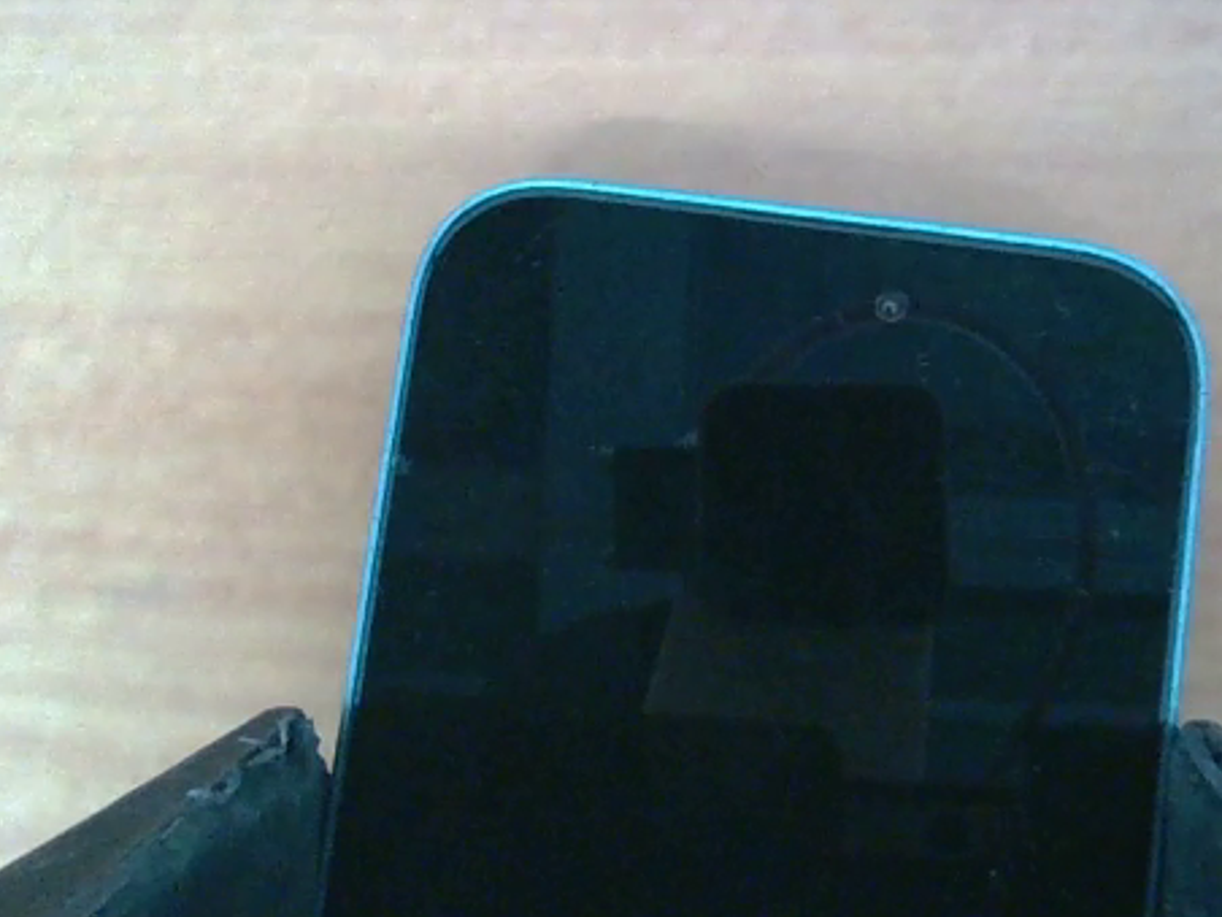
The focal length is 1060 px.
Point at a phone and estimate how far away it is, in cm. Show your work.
Location: (769, 655)
Edge pixels: (362, 607), (1177, 694)
Span in pixels = √((1177 - 362)² + (694 - 607)²) = 820 px
Real span ≈ 7.0 cm
Distance from the camera = focal length × real span / span in pixels = 1060 × 7.0 / 820 = 9.0 cm
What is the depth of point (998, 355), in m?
0.09
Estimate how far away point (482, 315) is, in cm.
9.3
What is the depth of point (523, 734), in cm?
8.9
